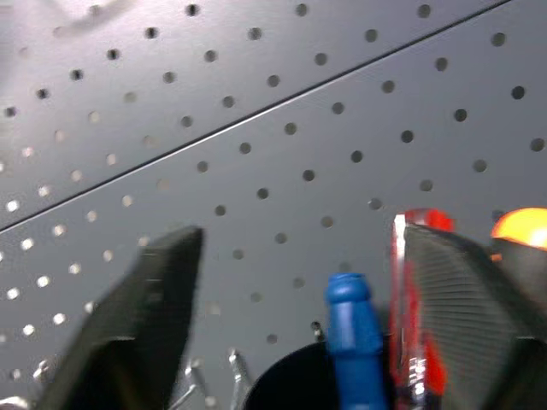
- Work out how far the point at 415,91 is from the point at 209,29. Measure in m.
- 0.125 metres
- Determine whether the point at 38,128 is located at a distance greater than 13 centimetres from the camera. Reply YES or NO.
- YES
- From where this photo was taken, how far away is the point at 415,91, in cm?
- 18.4 centimetres
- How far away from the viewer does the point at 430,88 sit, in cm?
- 18.3 centimetres
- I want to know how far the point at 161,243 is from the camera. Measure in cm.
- 8.6 centimetres
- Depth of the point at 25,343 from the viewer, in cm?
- 23.7 centimetres
